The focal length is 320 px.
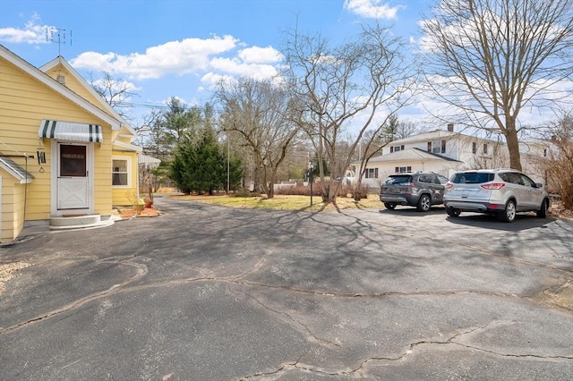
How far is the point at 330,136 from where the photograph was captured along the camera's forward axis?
20062 millimetres

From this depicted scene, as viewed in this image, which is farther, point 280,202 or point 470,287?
point 280,202

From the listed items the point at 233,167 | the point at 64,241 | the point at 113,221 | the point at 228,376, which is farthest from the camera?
the point at 233,167

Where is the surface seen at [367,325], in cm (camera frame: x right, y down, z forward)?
(85, 142, 334)

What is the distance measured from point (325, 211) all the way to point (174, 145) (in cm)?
2911

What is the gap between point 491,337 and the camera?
311cm

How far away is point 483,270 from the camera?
5.26 m

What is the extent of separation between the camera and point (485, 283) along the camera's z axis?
4.66 meters

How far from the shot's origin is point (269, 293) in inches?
163

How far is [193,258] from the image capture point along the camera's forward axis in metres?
5.86

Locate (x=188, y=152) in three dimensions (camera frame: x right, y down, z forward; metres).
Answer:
(-8.64, -3.35, 27.91)

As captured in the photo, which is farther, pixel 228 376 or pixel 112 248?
pixel 112 248

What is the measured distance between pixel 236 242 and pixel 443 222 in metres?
7.31

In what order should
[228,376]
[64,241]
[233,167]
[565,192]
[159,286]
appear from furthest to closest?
1. [233,167]
2. [565,192]
3. [64,241]
4. [159,286]
5. [228,376]

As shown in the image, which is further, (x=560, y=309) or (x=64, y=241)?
(x=64, y=241)

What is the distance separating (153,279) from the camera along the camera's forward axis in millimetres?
4660

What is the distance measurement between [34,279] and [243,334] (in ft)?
12.1

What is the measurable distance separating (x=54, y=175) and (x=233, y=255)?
21.8 feet

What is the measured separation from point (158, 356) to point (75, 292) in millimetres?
2204

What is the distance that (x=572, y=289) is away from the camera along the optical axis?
4441 millimetres

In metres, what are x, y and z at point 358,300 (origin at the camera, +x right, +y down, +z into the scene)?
(0.91, 1.38, 3.98)

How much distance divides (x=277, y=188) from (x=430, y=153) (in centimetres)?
1732

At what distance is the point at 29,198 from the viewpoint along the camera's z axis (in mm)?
8781
